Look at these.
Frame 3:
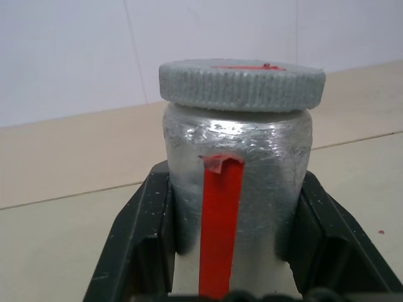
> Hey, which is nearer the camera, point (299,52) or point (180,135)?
point (180,135)
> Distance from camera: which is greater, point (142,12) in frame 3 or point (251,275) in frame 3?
point (142,12) in frame 3
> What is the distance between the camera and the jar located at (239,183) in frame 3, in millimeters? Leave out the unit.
59
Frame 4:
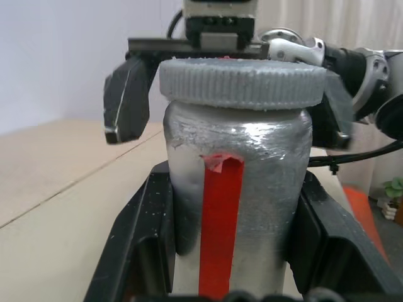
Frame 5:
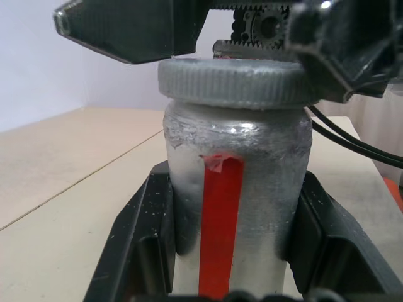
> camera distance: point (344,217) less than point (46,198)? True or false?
true
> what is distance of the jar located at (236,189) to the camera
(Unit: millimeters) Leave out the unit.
59
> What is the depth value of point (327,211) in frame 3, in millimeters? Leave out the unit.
64
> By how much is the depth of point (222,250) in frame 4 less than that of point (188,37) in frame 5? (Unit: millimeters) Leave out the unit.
26
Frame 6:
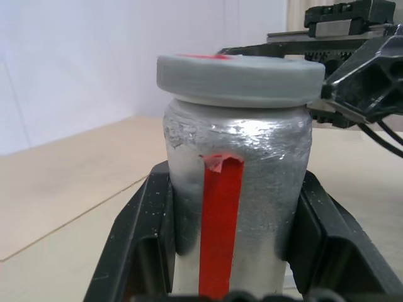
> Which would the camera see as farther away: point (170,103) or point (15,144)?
point (15,144)
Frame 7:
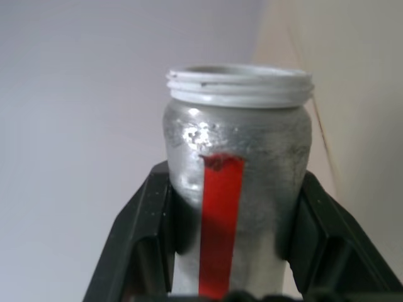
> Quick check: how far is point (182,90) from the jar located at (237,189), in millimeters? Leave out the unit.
29
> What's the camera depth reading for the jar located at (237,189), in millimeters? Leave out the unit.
61
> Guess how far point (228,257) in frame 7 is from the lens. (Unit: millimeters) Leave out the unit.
69
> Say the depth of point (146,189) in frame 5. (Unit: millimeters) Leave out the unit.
70
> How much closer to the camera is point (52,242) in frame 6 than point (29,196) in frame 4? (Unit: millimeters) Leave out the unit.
50
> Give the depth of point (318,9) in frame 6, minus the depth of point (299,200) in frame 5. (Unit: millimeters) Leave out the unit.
51
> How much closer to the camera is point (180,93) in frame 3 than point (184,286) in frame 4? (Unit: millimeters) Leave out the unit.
21
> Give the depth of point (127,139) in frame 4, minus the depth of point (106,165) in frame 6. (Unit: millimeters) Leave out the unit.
-337
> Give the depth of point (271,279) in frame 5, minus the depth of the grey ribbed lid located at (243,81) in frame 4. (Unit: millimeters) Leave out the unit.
21
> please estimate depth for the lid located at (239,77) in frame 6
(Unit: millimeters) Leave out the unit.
54
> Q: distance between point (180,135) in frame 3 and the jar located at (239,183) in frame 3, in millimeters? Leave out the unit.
19
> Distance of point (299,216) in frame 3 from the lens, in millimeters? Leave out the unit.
69
